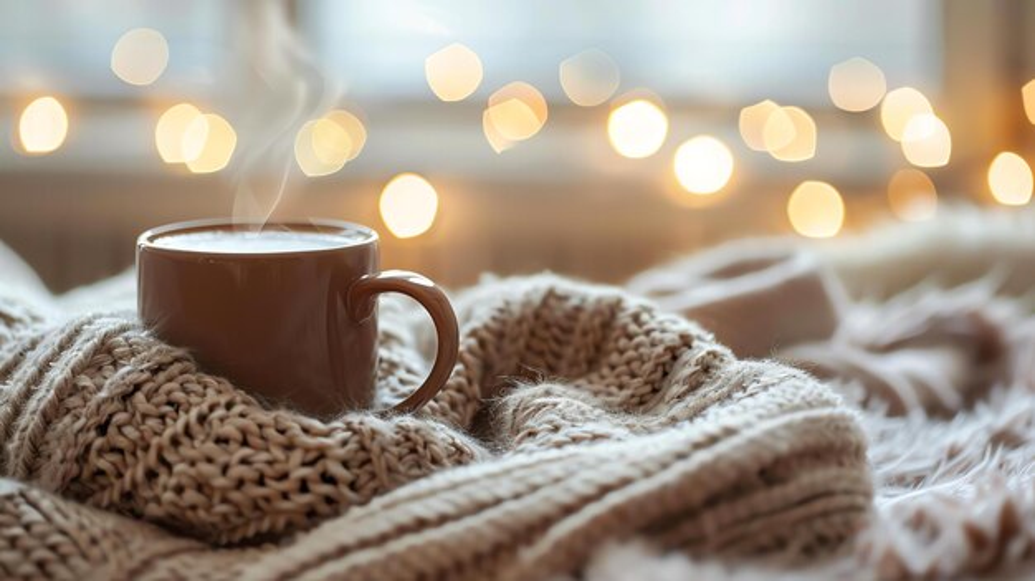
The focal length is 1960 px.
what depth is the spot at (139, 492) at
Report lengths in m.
0.665 meters.

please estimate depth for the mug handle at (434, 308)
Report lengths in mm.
698 millimeters.

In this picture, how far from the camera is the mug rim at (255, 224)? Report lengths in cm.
74.5 centimeters.

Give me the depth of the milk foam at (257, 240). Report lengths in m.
0.717 meters.

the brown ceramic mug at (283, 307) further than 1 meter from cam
Nope.

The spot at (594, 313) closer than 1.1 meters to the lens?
Yep.

